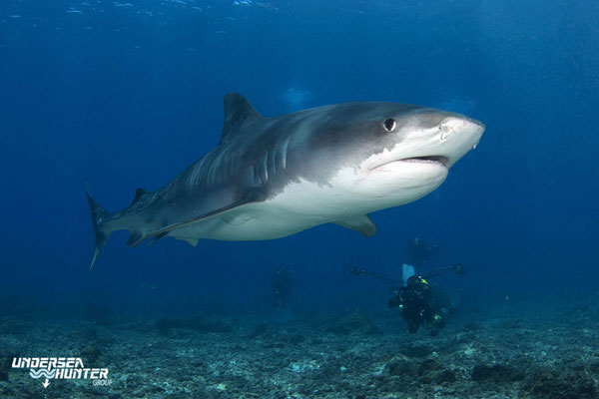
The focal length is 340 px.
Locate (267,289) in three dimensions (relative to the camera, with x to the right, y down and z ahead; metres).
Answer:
(-5.15, 14.34, 54.38)

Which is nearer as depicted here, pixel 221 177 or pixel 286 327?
pixel 221 177

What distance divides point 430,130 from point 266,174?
6.05 ft

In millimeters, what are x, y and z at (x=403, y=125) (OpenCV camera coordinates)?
(764, -545, 2508)

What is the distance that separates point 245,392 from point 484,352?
389cm

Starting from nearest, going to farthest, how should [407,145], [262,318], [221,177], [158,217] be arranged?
[407,145], [221,177], [158,217], [262,318]

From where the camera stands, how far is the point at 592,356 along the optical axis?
487cm

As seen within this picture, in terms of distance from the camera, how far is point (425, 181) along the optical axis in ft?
8.98

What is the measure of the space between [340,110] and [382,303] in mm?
26452

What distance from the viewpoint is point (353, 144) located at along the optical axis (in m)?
2.79

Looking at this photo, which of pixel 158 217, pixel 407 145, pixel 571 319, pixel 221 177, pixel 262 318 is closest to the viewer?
pixel 407 145

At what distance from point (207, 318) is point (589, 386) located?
14977mm

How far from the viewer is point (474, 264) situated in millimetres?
79812

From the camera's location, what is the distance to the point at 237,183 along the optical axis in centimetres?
411

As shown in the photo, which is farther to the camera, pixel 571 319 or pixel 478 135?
pixel 571 319

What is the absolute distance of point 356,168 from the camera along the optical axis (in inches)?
111

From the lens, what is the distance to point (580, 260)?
7738 cm

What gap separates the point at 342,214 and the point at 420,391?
2.07m

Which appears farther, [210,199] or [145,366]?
[145,366]

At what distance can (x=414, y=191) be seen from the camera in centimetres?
292

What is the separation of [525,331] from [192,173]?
8.84m

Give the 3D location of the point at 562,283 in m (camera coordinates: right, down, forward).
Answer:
(35.72, 11.45, 46.50)

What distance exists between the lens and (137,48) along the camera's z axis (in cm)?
3281
